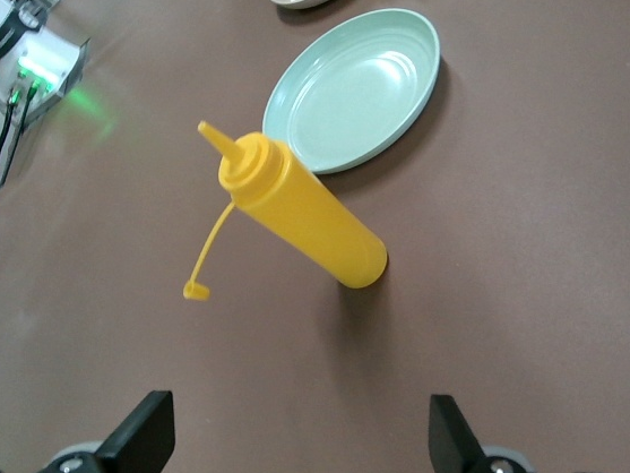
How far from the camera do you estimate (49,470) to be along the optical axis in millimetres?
105

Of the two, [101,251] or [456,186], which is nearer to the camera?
[456,186]

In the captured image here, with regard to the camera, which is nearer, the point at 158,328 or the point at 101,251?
the point at 158,328

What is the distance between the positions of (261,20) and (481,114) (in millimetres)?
424

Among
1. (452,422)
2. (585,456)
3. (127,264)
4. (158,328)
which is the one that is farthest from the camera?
(127,264)

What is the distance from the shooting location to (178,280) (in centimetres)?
48.5

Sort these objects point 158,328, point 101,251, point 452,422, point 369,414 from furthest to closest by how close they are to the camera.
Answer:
point 101,251, point 158,328, point 369,414, point 452,422

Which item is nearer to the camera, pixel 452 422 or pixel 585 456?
pixel 452 422

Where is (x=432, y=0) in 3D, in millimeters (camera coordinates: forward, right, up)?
(458, 124, 249)

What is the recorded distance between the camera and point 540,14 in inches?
14.58

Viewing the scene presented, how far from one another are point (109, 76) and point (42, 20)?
0.323 metres

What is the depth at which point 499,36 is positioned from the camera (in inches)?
15.17

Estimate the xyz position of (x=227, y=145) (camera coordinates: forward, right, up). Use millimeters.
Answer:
(243, -47, 50)

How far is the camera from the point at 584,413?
0.230m

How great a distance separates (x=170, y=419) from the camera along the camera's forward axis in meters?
0.151

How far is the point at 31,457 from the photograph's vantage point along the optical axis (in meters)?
0.490

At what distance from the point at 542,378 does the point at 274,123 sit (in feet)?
1.177

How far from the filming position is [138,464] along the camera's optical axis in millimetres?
124

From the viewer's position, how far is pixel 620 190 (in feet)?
0.890

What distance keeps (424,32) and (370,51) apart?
68 millimetres

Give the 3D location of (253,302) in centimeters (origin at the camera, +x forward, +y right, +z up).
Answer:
(40.6, -5.6, -6.1)

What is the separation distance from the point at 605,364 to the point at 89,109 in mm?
945

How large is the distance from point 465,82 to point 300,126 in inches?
6.88
